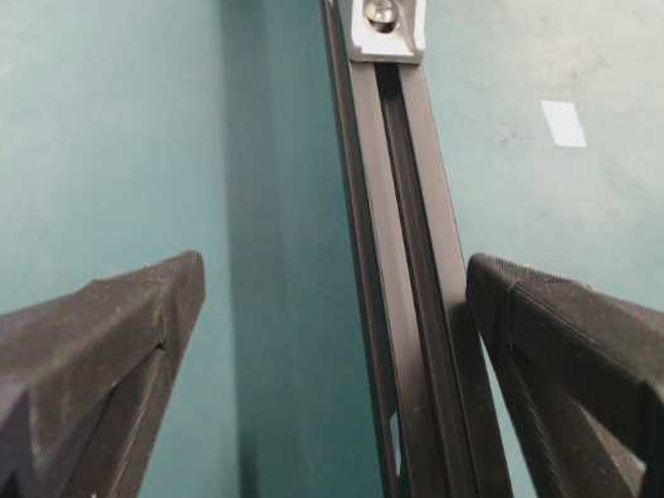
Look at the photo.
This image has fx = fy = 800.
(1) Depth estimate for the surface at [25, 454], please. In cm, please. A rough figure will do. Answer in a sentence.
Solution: Looking through the camera, the surface at [25, 454] is about 9 cm away.
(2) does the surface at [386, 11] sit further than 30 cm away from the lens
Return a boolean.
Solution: False
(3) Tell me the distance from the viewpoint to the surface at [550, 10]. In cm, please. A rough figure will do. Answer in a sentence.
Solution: The depth at the surface at [550, 10] is 28 cm.
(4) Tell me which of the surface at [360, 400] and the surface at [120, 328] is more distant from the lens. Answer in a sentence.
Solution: Of the surface at [360, 400] and the surface at [120, 328], the more remote from the camera is the surface at [360, 400].
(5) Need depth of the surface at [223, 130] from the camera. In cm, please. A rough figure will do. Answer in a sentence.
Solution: Along the camera's viewing axis, the surface at [223, 130] is 22 cm out.
